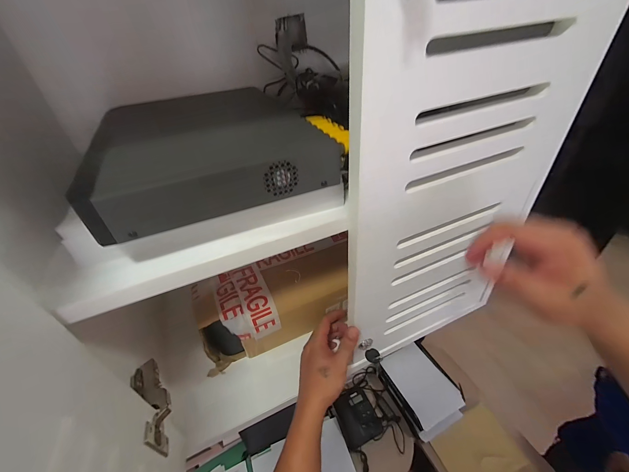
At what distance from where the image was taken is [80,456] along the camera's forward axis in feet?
0.71

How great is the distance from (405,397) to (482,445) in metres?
0.33

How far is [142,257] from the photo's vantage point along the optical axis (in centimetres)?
28.2

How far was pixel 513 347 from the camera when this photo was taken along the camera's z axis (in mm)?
1272

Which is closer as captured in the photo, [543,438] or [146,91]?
[146,91]

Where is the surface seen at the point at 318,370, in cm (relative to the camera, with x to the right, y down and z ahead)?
(0.5, 19.7, 41.1)

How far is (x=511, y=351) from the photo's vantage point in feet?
4.20

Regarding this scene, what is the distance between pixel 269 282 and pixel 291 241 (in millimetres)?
153

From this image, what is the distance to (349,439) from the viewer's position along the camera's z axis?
1172mm

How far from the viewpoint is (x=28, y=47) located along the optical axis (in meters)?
0.36

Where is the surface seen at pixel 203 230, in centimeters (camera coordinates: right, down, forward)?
(-13.3, -0.6, 33.5)

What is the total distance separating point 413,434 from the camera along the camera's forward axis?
120.2cm

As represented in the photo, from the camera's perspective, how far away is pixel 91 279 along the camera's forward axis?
0.830 feet

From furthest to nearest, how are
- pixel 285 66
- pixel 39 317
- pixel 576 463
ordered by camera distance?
pixel 576 463
pixel 285 66
pixel 39 317

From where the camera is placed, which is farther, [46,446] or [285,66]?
[285,66]

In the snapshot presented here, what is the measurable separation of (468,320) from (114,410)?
1.51m

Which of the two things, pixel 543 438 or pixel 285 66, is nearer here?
pixel 285 66

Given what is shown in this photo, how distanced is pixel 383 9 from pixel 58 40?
0.44m

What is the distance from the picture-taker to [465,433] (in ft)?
3.84

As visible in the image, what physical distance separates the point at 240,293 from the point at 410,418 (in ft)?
3.69

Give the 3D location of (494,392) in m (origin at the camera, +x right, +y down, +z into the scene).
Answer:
(0.843, 0.739, 1.320)

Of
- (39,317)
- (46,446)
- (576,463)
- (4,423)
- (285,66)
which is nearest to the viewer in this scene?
(4,423)

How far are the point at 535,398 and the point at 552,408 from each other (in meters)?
0.06
